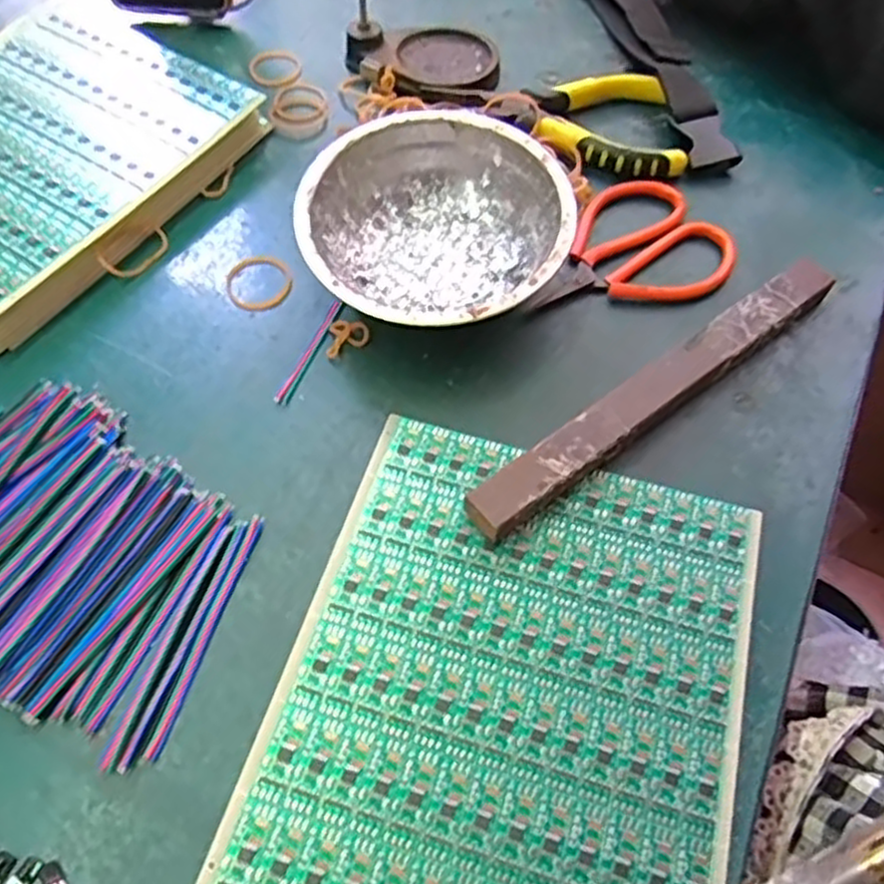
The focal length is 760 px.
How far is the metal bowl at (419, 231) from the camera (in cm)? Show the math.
Edge pixels: (293, 219), (577, 219)
Physical size ≈ 14.0 cm
Size in the image = 577 − 293 = 284 px
Distance = focal length × physical size ÷ size in the image = 760 × 14.0 ÷ 284 = 37.5 cm
